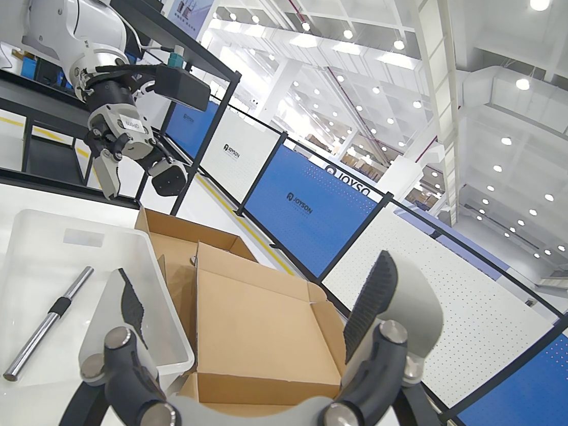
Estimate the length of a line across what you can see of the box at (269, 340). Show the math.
Actual size ≈ 25.4 cm
Opposite edges: (269, 404), (271, 268)
Size in the image = √((271 − 269)² + (404 − 268)²) = 136 px
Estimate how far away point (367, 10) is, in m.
3.219
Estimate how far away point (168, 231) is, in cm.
68.9
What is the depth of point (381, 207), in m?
2.174
